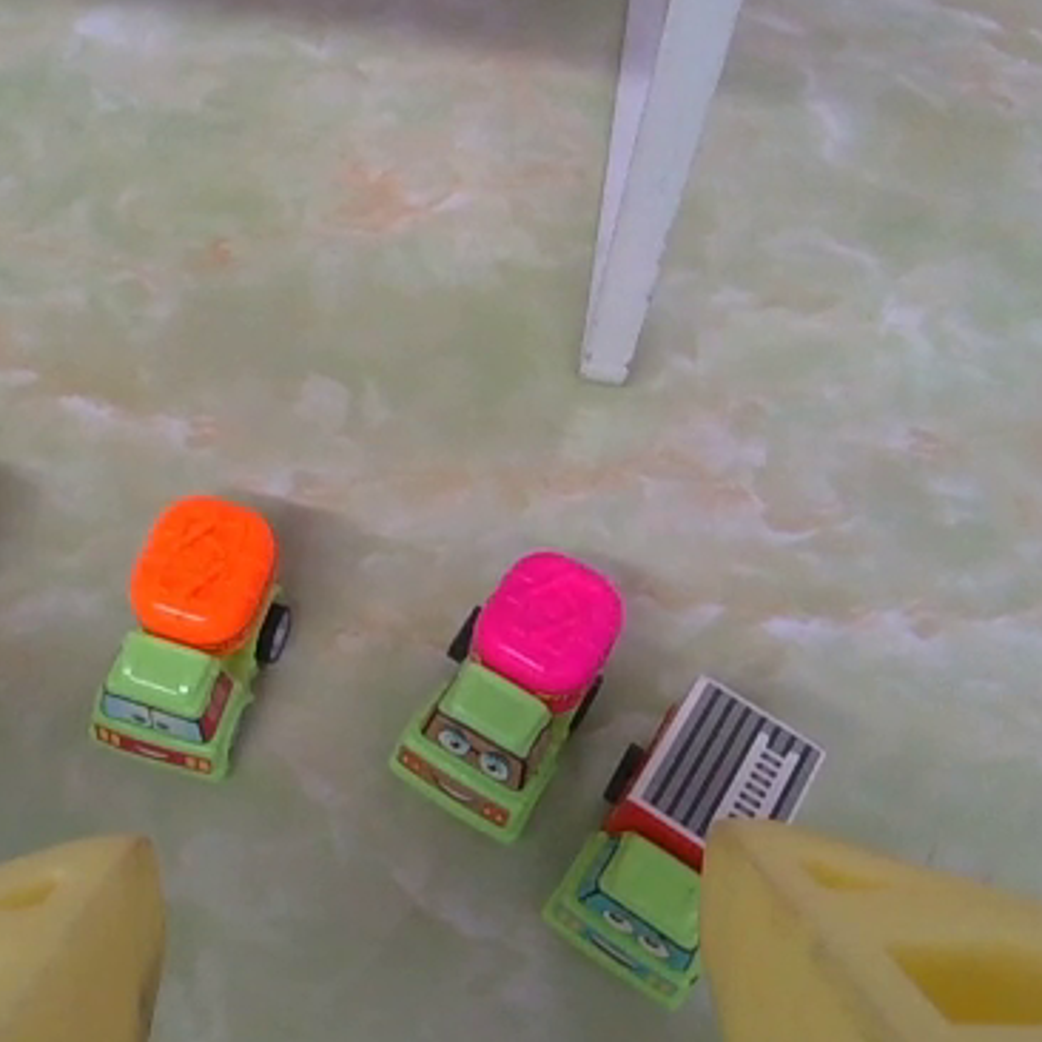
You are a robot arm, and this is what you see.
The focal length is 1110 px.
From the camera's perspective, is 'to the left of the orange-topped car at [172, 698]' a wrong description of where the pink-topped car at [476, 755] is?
yes
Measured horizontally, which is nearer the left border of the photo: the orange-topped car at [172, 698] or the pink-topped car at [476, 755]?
the orange-topped car
